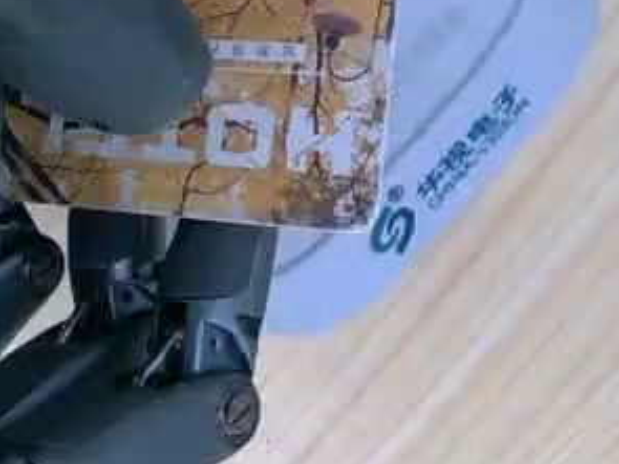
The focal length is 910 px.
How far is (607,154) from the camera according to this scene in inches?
7.85

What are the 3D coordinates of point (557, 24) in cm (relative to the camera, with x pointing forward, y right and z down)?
(16.0, 4.1, -3.5)

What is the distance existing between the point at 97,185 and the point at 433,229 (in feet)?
0.243

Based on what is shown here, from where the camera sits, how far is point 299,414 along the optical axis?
20.8 centimetres

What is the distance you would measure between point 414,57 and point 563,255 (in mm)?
75

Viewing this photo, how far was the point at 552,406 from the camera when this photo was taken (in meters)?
0.224

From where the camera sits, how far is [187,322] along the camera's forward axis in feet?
0.416

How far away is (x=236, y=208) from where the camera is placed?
0.407 ft

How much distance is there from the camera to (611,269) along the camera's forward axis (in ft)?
0.694

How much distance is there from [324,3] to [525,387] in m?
0.128

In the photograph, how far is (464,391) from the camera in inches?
8.50

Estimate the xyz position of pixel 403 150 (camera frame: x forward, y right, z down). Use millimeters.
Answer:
(163, 16, -14)

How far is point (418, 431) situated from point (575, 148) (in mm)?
74

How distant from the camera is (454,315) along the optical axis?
20.6 centimetres

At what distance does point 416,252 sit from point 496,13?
4.9 cm

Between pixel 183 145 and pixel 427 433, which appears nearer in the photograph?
pixel 183 145

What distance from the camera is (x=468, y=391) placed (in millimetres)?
216

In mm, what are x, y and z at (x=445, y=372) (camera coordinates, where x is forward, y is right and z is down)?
(213, 30, 32)
